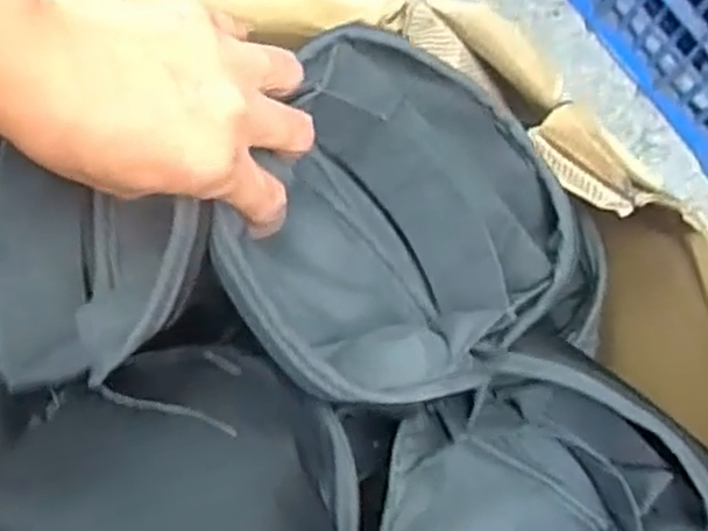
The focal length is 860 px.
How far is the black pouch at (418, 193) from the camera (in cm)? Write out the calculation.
Opposite edges: (301, 51), (555, 306)
True span ≈ 15.9 cm
Apparent span = √((555 - 301)² + (306 - 51)²) = 360 px
Depth = focal length · true span / apparent span = 860 · 15.9 / 360 = 38.0 cm
